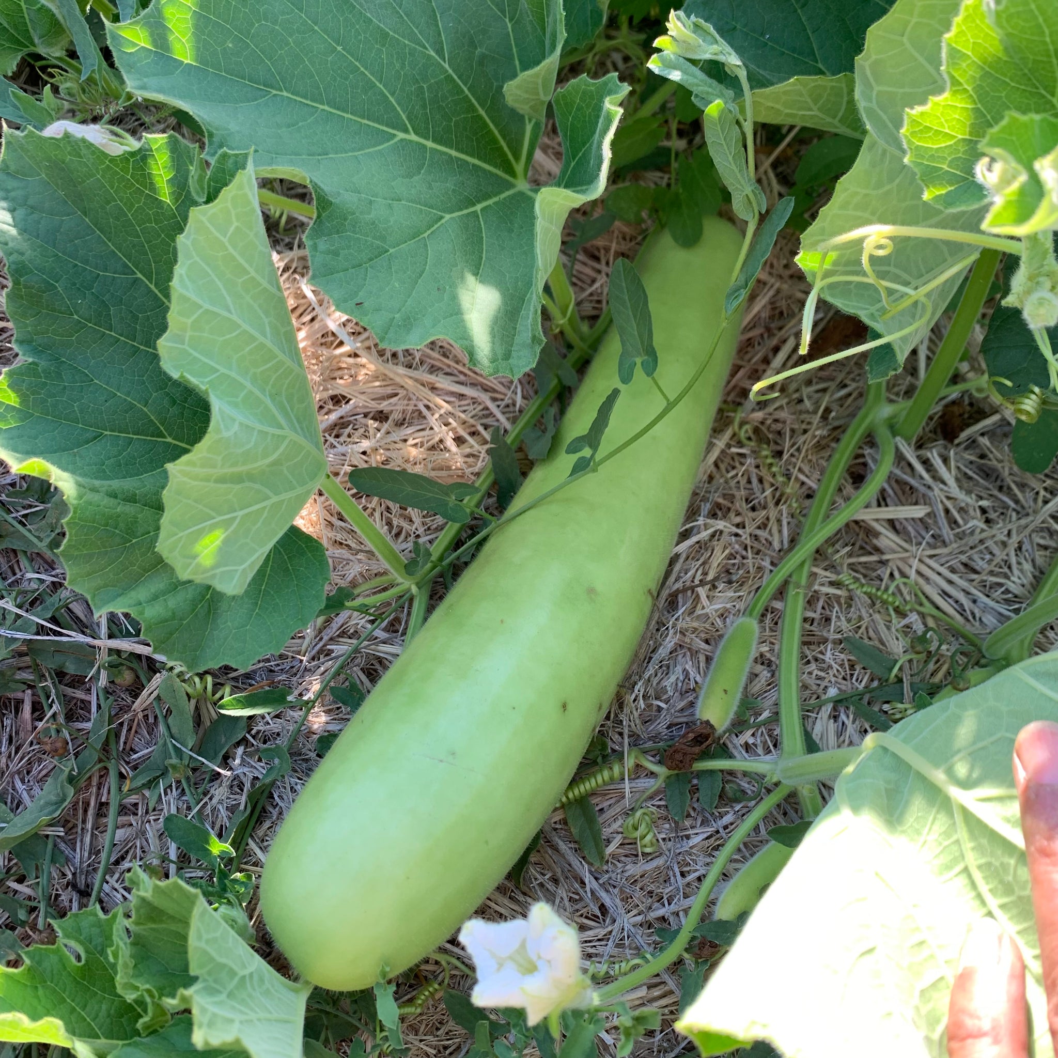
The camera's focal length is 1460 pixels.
Question: Do you think the white gourd flower at (527, 964) or the curled tendril at (885, 288) is closer to the camera? Answer in a sentence.
Answer: When the white gourd flower at (527, 964) and the curled tendril at (885, 288) are compared by distance to the camera, the closer is the white gourd flower.

Question: Would the small leaflet at (632, 322) be more than 170 cm from the camera in this shot? Reply YES or NO.
Answer: NO

Question: How far is the large green leaf at (240, 395) from where the picture was taken? Answer in a sentence.
Answer: The depth at the large green leaf at (240, 395) is 61.1 cm.

Question: how far between the white gourd flower at (527, 964) and the large green leaf at (240, 395)
Answer in a sentence.
Answer: distance from the white gourd flower at (527, 964) to the large green leaf at (240, 395) is roughly 25.7 cm

Question: The point at (1021, 361) is how far from the camera? Answer in a sentence.
Answer: The range from the camera to the point at (1021, 361) is 71.1 cm.

Question: Would the long green gourd at (504, 668) be more than 160 cm from the camera in this shot? Reply YES or NO.
Answer: NO

Question: What's farther from the viewpoint: the point at (816, 448) or the point at (975, 862)? Answer in a sentence.
Answer: Of the pair the point at (816, 448) and the point at (975, 862), the one farther out is the point at (816, 448).

